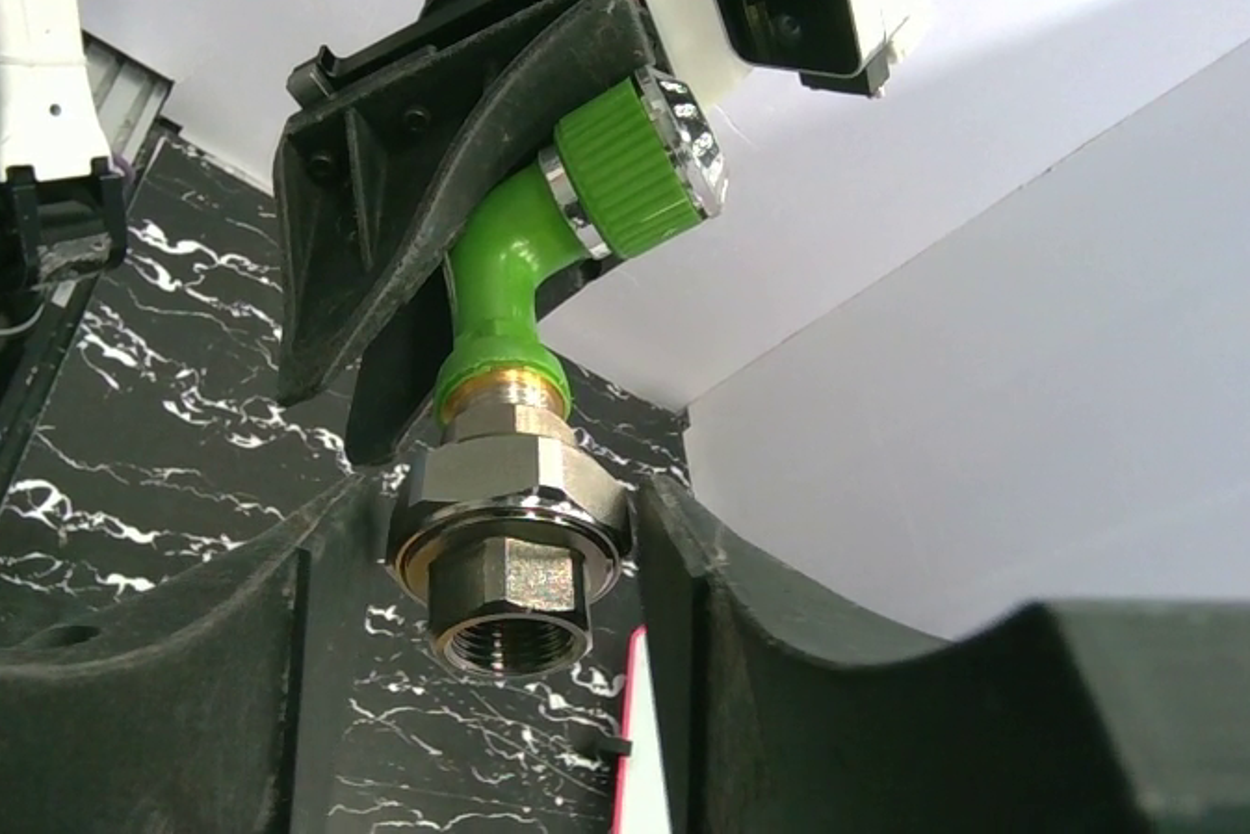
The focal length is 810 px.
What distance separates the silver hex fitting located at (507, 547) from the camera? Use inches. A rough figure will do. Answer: 5 in.
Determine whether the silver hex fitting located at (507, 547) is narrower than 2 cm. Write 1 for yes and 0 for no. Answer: 0
